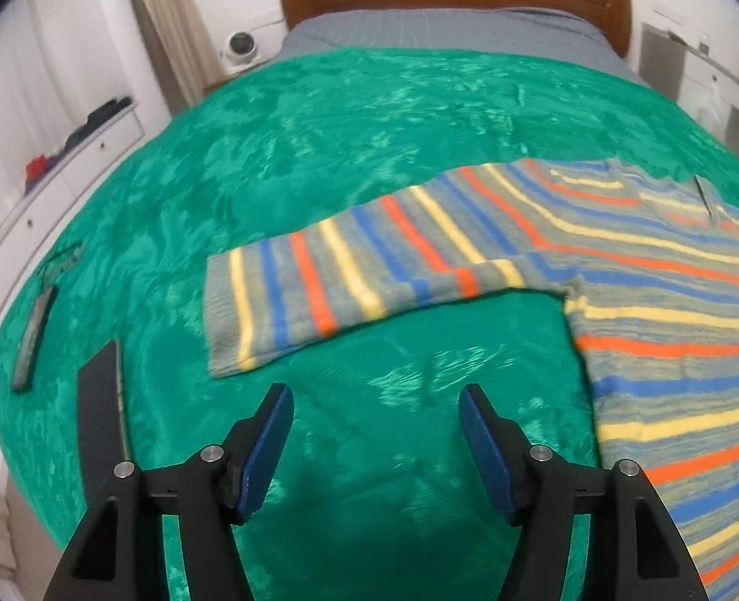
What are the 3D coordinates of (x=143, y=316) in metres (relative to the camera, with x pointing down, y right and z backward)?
(0.012, -0.189, -0.222)

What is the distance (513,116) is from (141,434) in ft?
1.62

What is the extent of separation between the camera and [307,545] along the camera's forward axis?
12.0cm

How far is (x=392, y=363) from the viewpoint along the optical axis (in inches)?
6.75

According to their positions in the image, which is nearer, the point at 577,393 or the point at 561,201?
the point at 577,393

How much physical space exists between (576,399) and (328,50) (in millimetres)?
1141

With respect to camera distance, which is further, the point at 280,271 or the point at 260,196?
the point at 260,196

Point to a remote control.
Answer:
(32, 340)

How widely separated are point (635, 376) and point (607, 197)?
0.18 metres

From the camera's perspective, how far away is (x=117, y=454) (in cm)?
15.3

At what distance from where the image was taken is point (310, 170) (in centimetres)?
30.2

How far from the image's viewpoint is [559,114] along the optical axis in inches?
13.67

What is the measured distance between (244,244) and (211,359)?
10.7 cm

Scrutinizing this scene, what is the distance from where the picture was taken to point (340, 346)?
0.18m

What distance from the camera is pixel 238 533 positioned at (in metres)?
0.12

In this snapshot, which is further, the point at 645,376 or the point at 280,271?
the point at 280,271

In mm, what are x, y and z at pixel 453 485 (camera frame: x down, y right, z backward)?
(86, 39, -129)

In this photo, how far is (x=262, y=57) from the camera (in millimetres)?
1423
